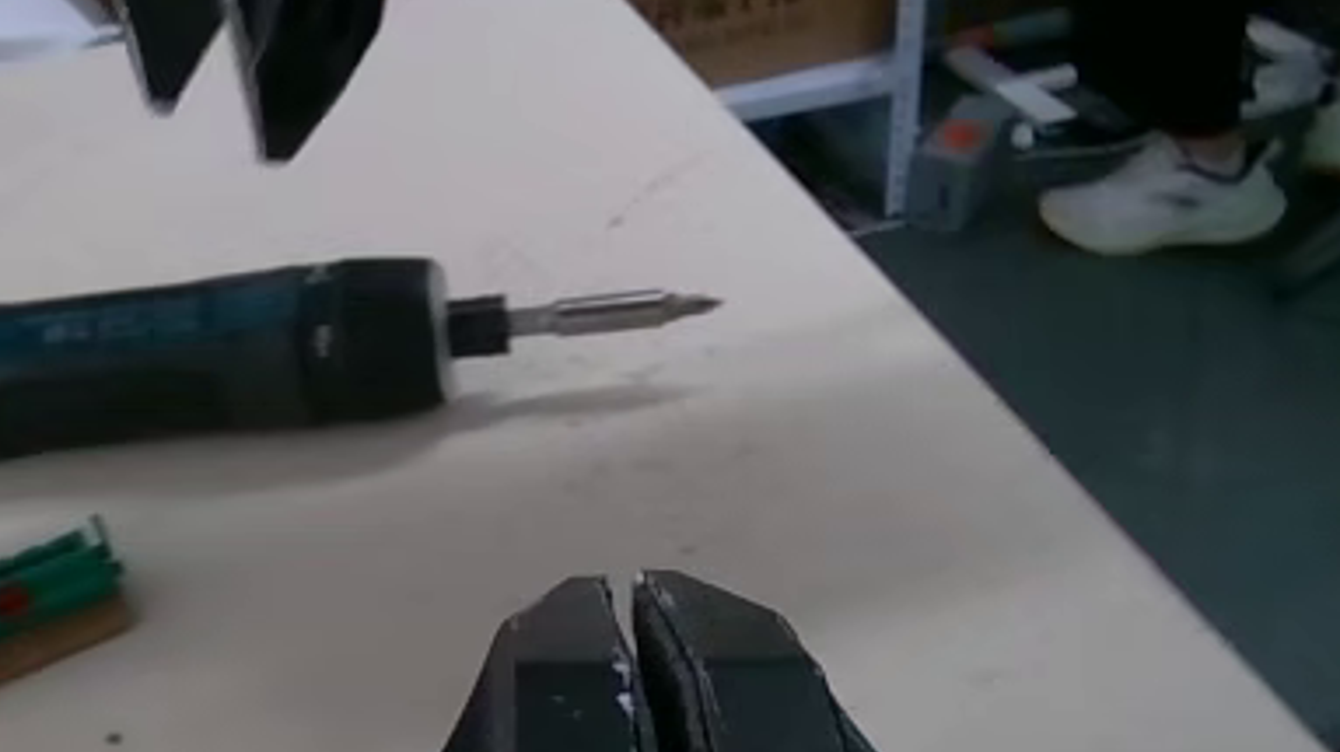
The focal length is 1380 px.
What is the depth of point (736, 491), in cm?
31.7
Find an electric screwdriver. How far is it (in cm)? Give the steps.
Location: (344, 337)
Opposite edges: (227, 277), (244, 426)
Size in pixels = √((244 - 227)² + (426 - 277)²) = 150 px
True size ≈ 3.7 cm
Distance = focal length · true size / size in pixels = 1380 · 3.7 / 150 = 34.0 cm
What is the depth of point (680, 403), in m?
0.345
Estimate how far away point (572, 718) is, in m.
0.075
